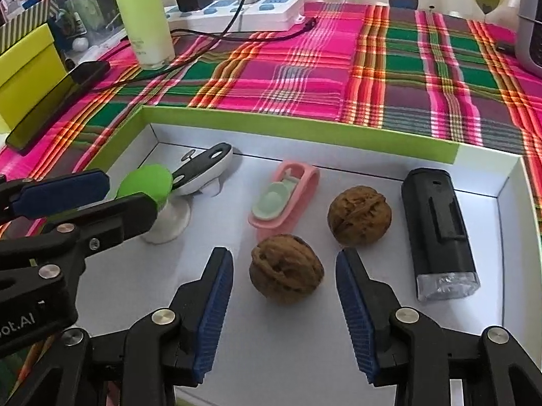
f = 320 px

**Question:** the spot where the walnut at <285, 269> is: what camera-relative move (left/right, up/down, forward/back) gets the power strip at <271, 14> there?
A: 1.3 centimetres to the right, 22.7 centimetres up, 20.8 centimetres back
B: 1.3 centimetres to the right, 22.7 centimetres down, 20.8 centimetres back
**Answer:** B: 1.3 centimetres to the right, 22.7 centimetres down, 20.8 centimetres back

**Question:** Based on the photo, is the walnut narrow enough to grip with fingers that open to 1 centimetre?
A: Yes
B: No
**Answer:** B: No

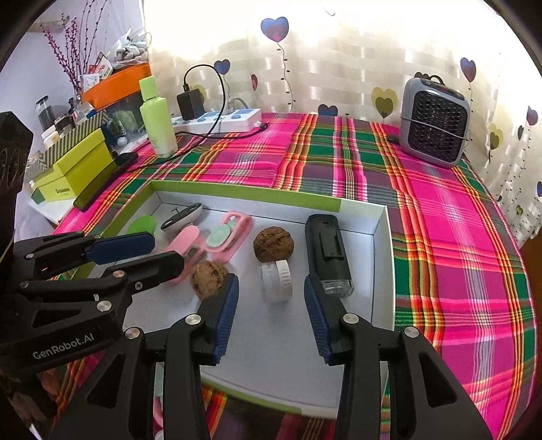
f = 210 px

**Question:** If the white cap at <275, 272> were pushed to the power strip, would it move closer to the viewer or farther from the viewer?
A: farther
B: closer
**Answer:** A: farther

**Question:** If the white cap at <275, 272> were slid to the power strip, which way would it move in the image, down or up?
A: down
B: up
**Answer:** B: up

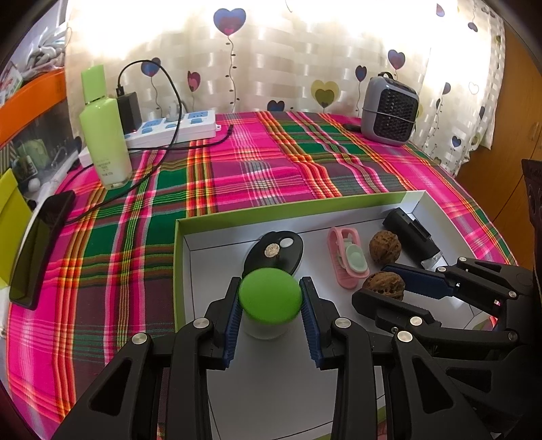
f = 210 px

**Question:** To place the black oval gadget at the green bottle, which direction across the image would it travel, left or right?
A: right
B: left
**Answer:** B: left

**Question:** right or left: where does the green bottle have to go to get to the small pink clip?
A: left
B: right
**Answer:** B: right

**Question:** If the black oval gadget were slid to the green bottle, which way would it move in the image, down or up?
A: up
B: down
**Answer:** A: up

